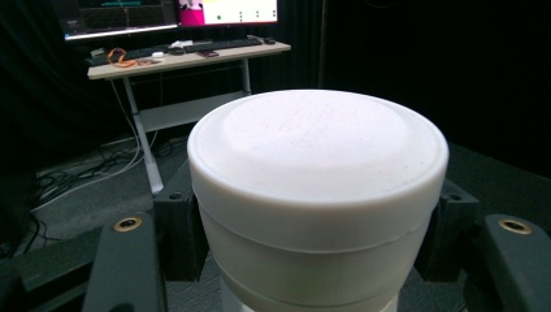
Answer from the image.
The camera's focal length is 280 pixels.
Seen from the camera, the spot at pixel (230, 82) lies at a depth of 6.0 feet.
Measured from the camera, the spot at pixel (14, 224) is 4.2 feet away.
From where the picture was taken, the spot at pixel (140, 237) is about 0.2 feet away.
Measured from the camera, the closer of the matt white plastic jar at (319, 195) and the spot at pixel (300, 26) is the matt white plastic jar at (319, 195).
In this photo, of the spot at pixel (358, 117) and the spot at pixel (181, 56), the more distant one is the spot at pixel (181, 56).
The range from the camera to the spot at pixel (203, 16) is 5.0 feet.
